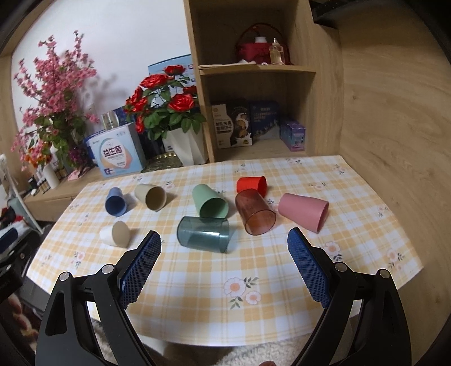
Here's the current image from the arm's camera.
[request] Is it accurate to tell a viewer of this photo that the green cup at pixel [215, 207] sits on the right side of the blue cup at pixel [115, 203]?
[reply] yes
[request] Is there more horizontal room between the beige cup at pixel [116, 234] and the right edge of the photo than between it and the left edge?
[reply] yes
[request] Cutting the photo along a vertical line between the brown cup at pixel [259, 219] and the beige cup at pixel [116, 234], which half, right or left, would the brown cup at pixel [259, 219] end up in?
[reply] right
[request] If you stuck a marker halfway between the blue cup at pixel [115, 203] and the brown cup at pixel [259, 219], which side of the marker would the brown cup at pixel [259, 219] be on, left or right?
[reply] right
